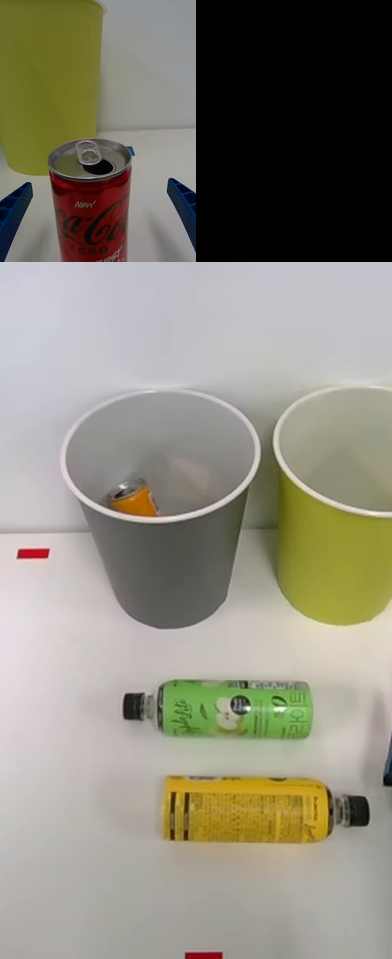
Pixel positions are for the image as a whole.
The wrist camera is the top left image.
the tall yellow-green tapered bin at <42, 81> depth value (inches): 9.1
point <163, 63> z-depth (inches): 15.6
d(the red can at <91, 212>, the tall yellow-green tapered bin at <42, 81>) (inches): 6.9
